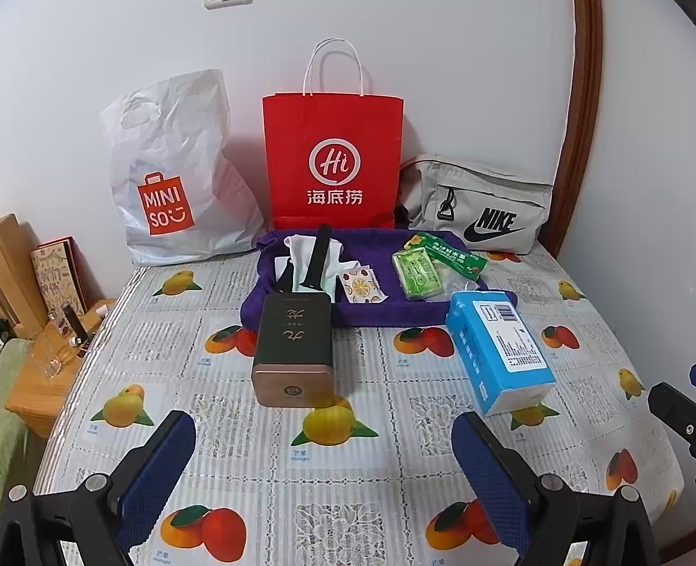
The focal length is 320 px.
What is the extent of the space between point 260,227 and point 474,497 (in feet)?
1.75

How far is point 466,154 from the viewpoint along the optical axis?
657 millimetres

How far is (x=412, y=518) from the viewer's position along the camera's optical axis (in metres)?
0.23

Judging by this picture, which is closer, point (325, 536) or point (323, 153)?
point (325, 536)

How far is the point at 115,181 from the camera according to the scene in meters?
0.42

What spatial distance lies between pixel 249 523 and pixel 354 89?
69.1cm

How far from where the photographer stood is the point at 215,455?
10.35 inches

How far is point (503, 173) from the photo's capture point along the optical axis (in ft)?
1.91

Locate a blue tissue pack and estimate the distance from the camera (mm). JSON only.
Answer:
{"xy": [501, 351], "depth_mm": 328}

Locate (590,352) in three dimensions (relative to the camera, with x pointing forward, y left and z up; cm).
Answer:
(41.5, -40.9, -9.8)

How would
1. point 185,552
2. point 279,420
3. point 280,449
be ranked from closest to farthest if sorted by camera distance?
point 185,552, point 280,449, point 279,420

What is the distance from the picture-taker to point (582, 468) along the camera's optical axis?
0.835 feet

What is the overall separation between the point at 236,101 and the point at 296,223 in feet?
0.91

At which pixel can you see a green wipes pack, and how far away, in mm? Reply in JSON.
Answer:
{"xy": [417, 273], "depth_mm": 464}

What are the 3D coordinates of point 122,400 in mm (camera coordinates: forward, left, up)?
(296, 271, -134)

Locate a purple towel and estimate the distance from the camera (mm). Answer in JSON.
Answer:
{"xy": [371, 313], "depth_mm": 411}

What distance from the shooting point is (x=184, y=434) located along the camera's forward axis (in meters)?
0.09

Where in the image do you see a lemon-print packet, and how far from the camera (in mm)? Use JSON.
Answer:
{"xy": [360, 288], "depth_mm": 463}

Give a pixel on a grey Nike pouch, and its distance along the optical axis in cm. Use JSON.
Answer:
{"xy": [480, 212], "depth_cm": 57.5}

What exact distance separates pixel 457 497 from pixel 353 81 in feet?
2.21

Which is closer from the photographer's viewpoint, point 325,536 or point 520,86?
point 325,536

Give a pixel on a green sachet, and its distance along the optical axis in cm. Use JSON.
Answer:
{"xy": [454, 257], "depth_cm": 49.5}

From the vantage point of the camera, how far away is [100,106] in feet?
1.48
